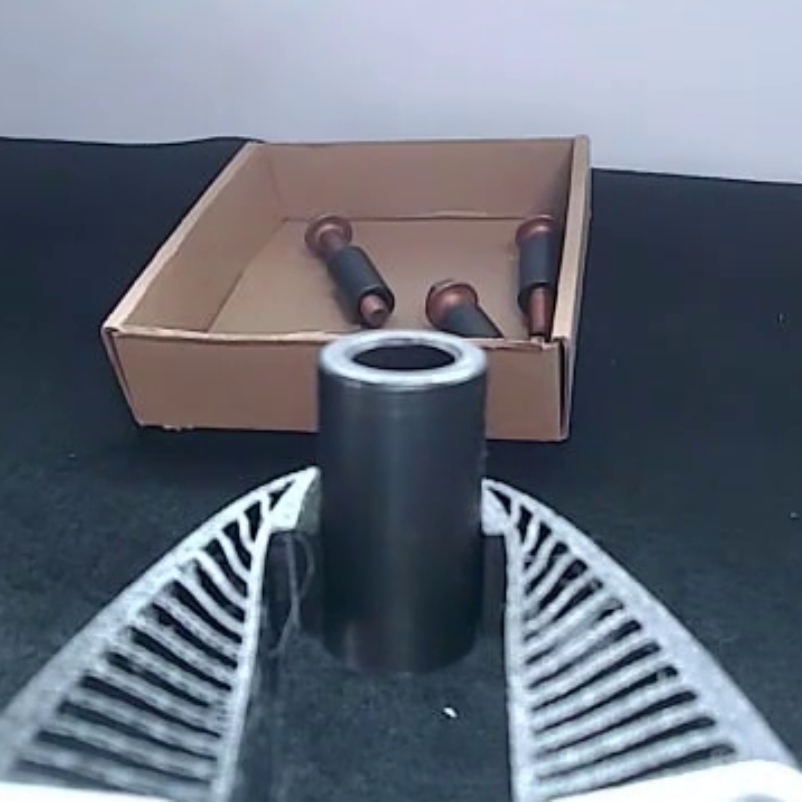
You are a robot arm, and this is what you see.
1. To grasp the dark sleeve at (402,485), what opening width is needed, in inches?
That'd be about 0.8 in.
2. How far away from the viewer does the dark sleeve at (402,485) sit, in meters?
Close to 0.116 m.
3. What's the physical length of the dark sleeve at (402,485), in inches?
I'd put the dark sleeve at (402,485) at 1.6 in.
